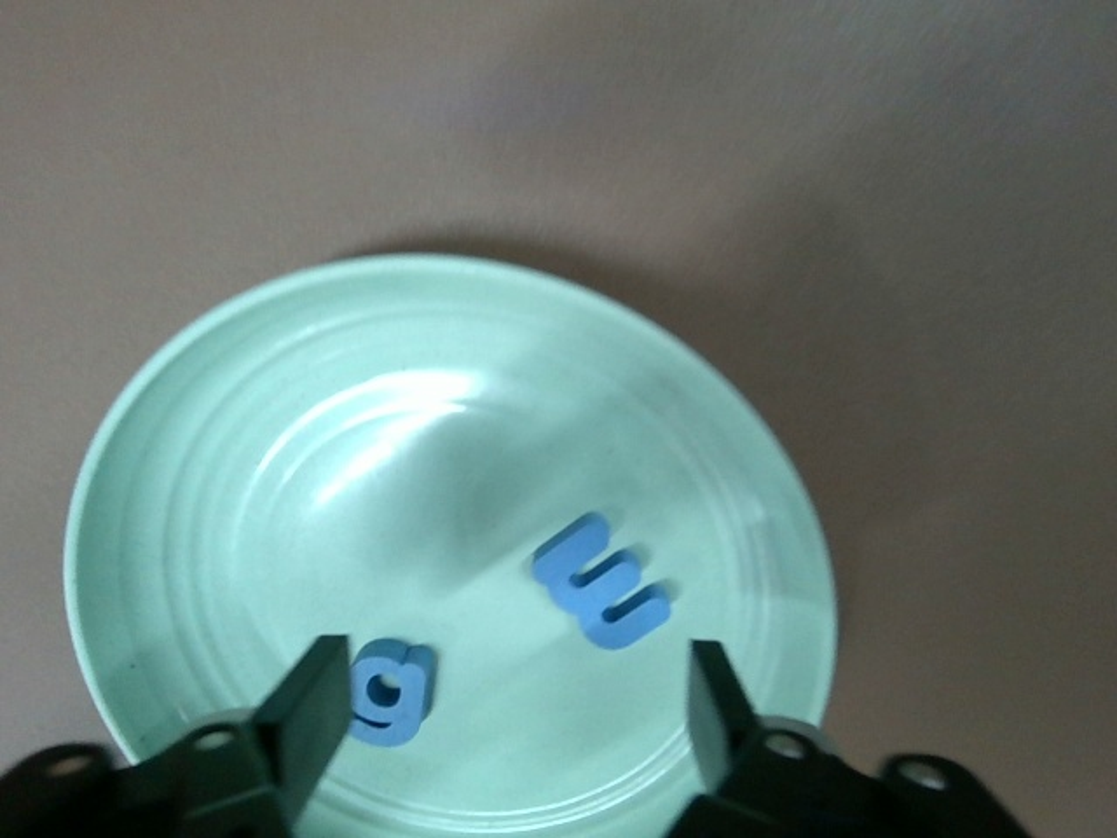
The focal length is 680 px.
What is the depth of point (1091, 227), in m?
0.160
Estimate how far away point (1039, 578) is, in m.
0.186
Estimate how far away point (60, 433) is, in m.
0.193
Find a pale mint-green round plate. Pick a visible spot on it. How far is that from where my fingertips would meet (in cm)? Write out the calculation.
Where the fingertips would meet: at (521, 682), depth ≈ 16.4 cm
Pale mint-green round plate: at (351, 454), depth ≈ 18.3 cm
Ahead = object depth - fingertip depth = 18.3 - 16.4 = 1.9 cm
Right of the fingertips ≈ -4.7 cm
Down from the fingertips ≈ -5.5 cm
Total distance = √(ahead² + right² + down²) = √(1.9² + (-4.7)² + (-5.5)²) = 7.5 cm
